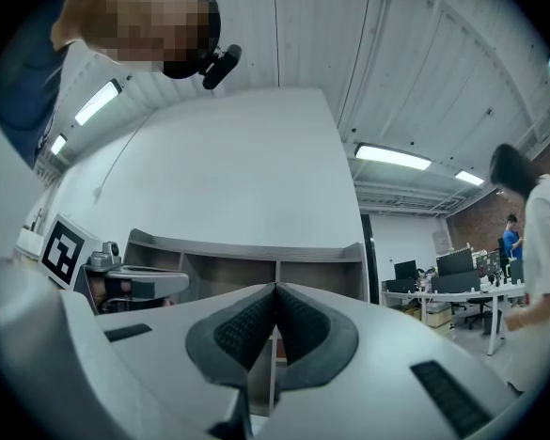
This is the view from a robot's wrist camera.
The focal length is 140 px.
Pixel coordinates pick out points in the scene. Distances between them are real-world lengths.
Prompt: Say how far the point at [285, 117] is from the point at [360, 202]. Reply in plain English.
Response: It's about 302.8 cm.

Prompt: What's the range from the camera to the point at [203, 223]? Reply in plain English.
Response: Around 58.8 cm.

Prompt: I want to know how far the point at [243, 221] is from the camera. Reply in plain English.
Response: It's roughly 58.4 cm from the lens.

